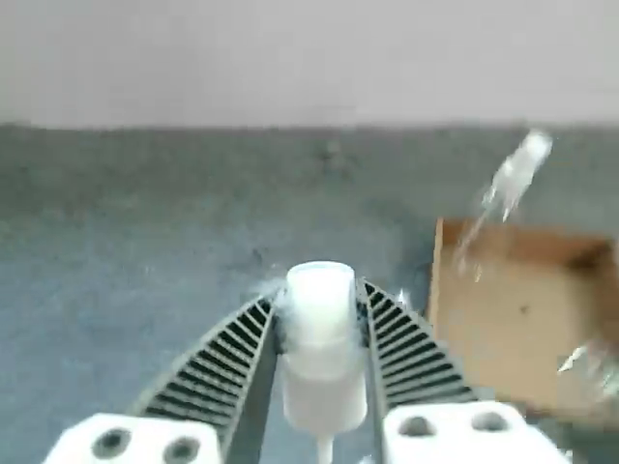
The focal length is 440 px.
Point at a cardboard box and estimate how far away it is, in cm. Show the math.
Location: (545, 299)
Edge pixels: (517, 402), (534, 229)
Size in pixels = √((534 - 517)² + (402 - 229)²) = 174 px
True size ≈ 15.1 cm
Distance = focal length · true size / size in pixels = 440 · 15.1 / 174 = 38.2 cm
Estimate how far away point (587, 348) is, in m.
0.36
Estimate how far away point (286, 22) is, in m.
0.45
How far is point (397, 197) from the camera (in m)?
0.47
